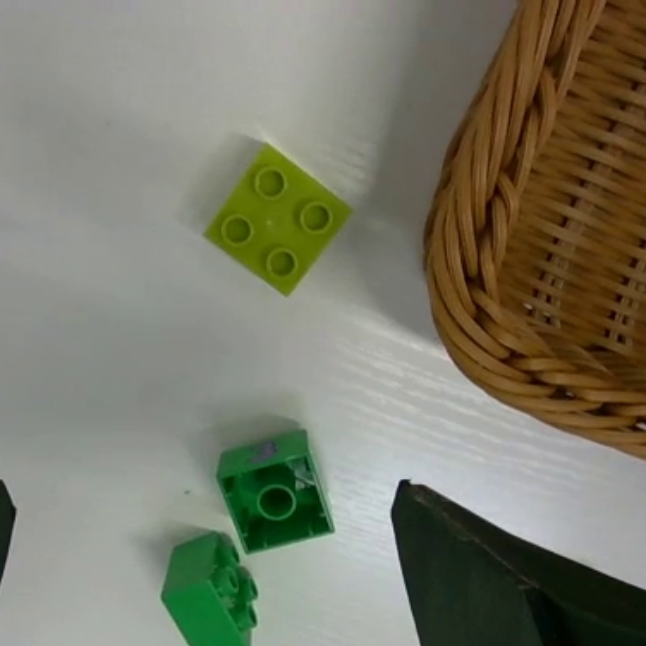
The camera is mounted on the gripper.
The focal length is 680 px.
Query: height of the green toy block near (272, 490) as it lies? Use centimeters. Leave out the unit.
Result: 2.2
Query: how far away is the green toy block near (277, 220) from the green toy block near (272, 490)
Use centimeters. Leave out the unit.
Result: 9.0
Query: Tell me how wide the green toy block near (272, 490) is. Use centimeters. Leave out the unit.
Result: 3.2
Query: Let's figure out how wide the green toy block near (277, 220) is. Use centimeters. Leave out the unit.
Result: 3.1
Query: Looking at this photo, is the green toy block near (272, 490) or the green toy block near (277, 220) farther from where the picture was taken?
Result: green toy block near (272, 490)
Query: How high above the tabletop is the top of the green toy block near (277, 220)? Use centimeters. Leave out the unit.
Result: 2.0
